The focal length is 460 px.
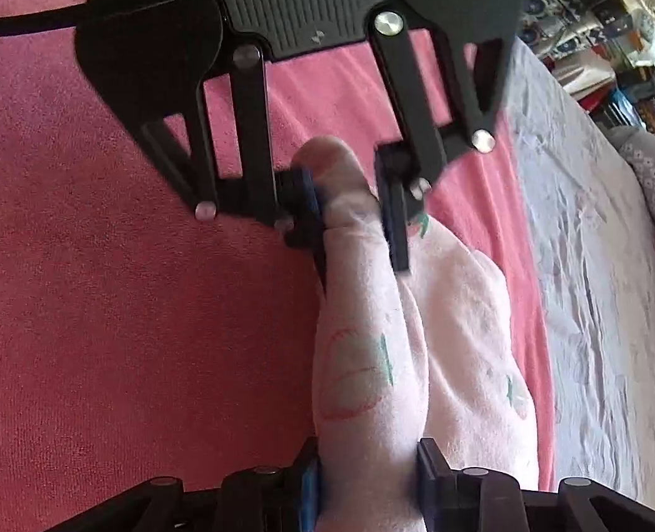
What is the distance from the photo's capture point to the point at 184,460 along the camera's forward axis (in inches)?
6.94

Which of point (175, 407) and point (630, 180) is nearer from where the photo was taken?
point (175, 407)

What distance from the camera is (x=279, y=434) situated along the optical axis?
20.6 cm

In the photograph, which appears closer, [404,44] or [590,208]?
[404,44]

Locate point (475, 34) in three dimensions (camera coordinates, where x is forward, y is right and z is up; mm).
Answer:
(114, 39, 66)

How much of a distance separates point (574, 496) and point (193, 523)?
0.249 feet

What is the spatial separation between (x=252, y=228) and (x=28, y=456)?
5.87 inches

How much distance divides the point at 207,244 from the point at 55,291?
2.98 inches

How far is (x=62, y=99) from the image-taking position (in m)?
0.185

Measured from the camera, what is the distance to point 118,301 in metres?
0.180

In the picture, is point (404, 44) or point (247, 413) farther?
point (247, 413)

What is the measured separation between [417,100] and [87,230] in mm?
140

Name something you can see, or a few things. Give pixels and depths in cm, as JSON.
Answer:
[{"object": "pink blanket", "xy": [51, 286], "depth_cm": 16.2}, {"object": "pale pink garment", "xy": [364, 361], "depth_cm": 12.1}, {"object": "grey patterned sheet", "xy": [582, 261], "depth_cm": 51.9}]

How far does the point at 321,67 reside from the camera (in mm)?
298

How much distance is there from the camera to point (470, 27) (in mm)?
112

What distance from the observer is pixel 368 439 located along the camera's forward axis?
0.111 m

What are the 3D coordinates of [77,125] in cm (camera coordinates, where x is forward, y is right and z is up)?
(18.8, -11.6, 6.8)

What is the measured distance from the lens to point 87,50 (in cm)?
10.2
